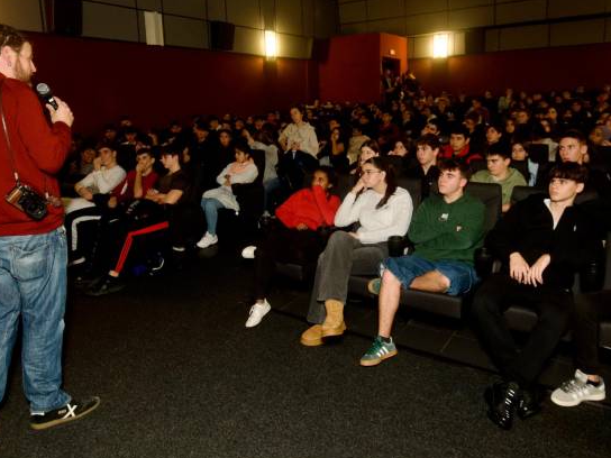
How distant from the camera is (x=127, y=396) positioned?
8.40ft

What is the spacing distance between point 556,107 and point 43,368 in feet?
36.7

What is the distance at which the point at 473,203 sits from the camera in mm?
3029

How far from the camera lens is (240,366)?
283 centimetres

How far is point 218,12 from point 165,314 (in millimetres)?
9298

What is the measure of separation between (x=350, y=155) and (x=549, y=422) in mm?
5131

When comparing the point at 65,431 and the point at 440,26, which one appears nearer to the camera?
the point at 65,431

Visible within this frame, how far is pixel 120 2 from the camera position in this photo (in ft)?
29.7

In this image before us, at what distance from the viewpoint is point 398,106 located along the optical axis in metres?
11.7

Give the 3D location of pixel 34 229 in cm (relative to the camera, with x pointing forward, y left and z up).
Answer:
(195, 104, 0)

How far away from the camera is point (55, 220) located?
2020mm

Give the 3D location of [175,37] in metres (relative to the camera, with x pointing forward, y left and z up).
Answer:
(10.21, 2.60, 3.84)

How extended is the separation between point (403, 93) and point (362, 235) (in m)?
10.9

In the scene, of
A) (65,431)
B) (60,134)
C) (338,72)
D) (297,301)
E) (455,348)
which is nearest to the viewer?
(60,134)

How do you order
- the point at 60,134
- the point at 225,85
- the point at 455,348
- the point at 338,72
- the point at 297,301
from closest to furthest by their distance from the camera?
1. the point at 60,134
2. the point at 455,348
3. the point at 297,301
4. the point at 225,85
5. the point at 338,72

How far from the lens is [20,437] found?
2.26 metres

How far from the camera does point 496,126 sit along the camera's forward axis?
6.35 metres

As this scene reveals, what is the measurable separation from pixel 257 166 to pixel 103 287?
7.75 ft

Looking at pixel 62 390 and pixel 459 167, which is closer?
pixel 62 390

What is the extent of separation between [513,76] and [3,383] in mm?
14891

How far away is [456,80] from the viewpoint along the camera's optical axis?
49.4 feet

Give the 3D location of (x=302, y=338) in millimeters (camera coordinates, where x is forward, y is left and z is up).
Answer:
(3073, 17, -664)
